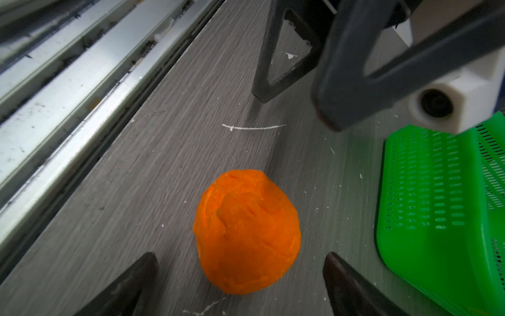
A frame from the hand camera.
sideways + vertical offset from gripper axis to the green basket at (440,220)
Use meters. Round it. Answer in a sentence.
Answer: The alignment correction needed for the green basket at (440,220) in the gripper's own frame is 0.19 meters to the right and 0.03 meters down.
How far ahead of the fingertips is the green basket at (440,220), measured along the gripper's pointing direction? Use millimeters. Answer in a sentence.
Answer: Projected onto the approach axis, the distance from the fingertips to the green basket at (440,220) comes to 64 millimeters.
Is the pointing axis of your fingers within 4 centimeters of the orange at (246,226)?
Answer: yes
